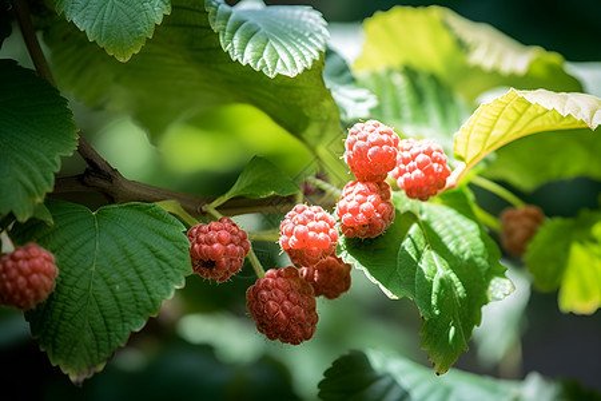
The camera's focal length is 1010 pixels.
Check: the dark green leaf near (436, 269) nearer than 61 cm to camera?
Yes.

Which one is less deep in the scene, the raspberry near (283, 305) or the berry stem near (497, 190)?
The raspberry.

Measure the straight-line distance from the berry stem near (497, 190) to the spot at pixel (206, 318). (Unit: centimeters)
16.7 cm.

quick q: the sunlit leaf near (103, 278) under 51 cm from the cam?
Yes.

